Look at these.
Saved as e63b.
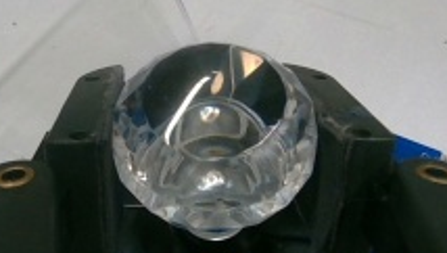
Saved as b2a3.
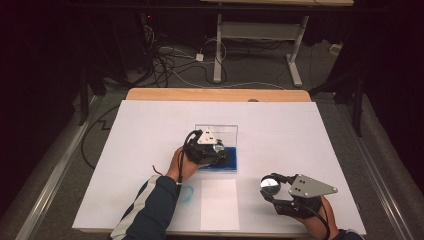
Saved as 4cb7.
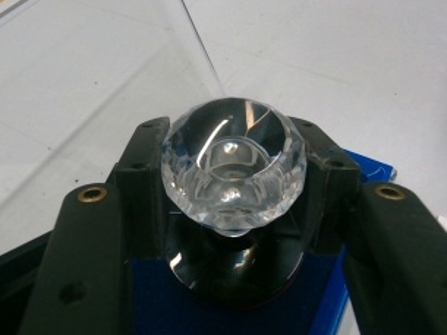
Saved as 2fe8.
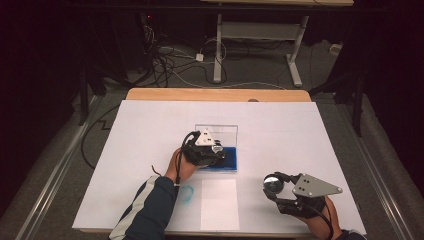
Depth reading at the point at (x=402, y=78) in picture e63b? Around 179 mm.
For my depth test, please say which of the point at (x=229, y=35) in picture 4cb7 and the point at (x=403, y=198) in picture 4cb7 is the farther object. The more distant is the point at (x=229, y=35) in picture 4cb7.
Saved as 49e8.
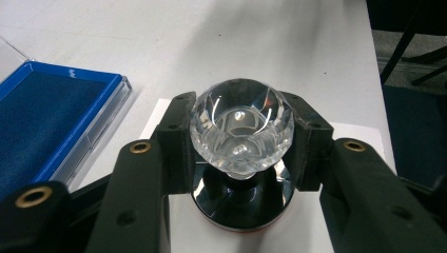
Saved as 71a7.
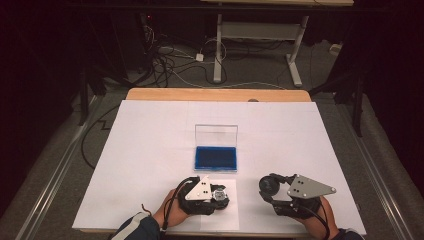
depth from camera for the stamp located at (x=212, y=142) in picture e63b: Looks like 90 mm.
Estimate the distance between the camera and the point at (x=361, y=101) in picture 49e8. 155 mm from the camera.
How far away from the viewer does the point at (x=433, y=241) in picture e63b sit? Its depth is about 64 mm.
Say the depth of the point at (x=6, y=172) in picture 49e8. Maybe 123 mm.
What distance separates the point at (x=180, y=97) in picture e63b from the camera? Approximately 95 mm.
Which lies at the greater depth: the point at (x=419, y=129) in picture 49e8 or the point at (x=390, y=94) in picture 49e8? Looks like the point at (x=390, y=94) in picture 49e8.
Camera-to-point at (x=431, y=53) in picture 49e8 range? 1004 mm.
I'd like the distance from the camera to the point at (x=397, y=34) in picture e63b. Somewhere near 192 mm.
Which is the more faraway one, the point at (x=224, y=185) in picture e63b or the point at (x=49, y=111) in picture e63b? It would be the point at (x=49, y=111) in picture e63b.
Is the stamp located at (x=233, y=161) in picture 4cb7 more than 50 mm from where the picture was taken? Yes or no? yes
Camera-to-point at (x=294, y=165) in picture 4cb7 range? I'd say 87 mm.
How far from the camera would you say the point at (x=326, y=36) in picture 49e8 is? Around 200 mm.
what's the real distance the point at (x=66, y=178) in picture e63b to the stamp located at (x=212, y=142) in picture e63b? approx 29 mm
